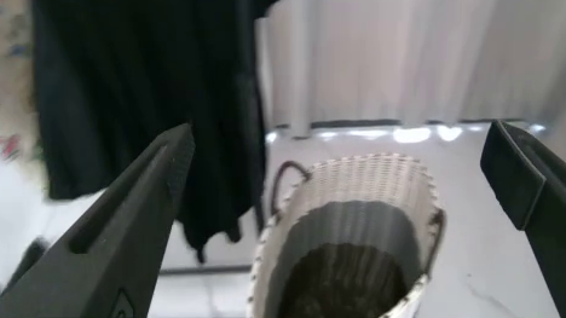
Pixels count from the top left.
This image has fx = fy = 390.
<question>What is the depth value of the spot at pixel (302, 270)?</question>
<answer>105.2 cm</answer>
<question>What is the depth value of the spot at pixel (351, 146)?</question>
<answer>163.4 cm</answer>
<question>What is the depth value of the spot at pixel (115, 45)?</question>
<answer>51.3 cm</answer>
